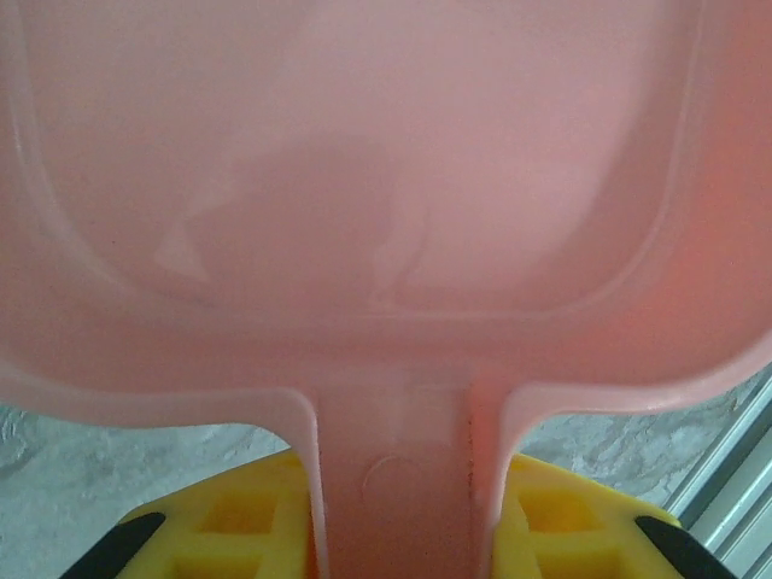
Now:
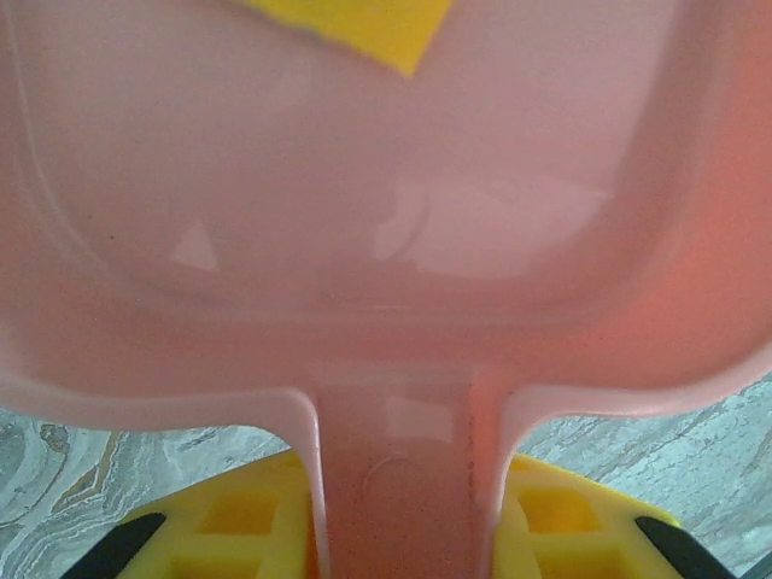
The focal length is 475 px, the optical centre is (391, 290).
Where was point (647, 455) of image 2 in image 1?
hidden
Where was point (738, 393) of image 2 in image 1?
hidden
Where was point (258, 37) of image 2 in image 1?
out of view
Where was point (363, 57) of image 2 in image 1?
out of view
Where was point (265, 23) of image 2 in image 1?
out of view
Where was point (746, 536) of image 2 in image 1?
[673, 435]
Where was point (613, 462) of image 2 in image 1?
hidden
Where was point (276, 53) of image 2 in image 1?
out of view
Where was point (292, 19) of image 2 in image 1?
out of view
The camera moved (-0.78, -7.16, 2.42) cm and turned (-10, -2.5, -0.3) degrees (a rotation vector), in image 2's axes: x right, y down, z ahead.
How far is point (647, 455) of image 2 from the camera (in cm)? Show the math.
In image 1: hidden, so can't triangulate
Depth by eye ≈ 16.3 cm
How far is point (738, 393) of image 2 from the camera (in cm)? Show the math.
In image 1: hidden, so can't triangulate
Depth by eye ≈ 15.6 cm
